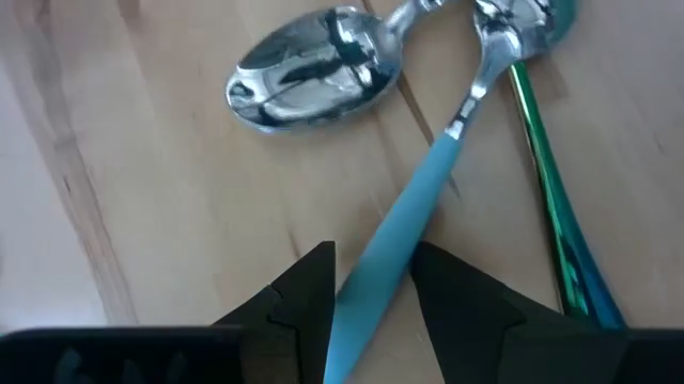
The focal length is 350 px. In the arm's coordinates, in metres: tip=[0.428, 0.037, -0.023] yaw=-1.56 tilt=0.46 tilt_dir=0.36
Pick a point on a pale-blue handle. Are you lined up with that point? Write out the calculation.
Pale-blue handle: pixel (412, 218)
Going straight down, the gripper lands at: (377, 255)
Gap right in the image ~ 0.010 m
Gap up in the image ~ 0.011 m
Image right, in the arm's axes = (cos(yaw), sin(yaw)) = (cos(-1.56), sin(-1.56)) = (0.011, -1.000)
Image up, in the arm's axes = (-sin(yaw), cos(yaw)) = (1.000, 0.011)
Move = gap right * image right + gap up * image up = 0.010 * (0.011, -1.000) + 0.011 * (1.000, 0.011) = (0.011, -0.010) m
Target = tip + move = (0.428, 0.037) + (0.011, -0.010) = (0.439, 0.027) m
Distance to move = sqrt(0.011**2 + (-0.010)**2) = 0.015 m
Lined up (within 0.02 m)? 0.015 < 0.02, so yes
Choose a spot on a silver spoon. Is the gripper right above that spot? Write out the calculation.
Silver spoon: pixel (315, 69)
Going straight down, the gripper lands at: (377, 255)
Gap right in the image ~ -0.014 m
Gap up in the image ~ 0.052 m
Image right, in the arm's axes = (cos(yaw), sin(yaw)) = (cos(-1.56), sin(-1.56)) = (0.011, -1.000)
Image up, in the arm's axes = (-sin(yaw), cos(yaw)) = (1.000, 0.011)
Move = gap right * image right + gap up * image up = -0.014 * (0.011, -1.000) + 0.052 * (1.000, 0.011) = (0.052, 0.015) m
Target = tip + move = (0.428, 0.037) + (0.052, 0.015) = (0.480, 0.052) m
Distance to move = sqrt(0.052**2 + 0.015**2) = 0.054 m
Lined up (within 0.02 m)? 0.054 >= 0.02, so no
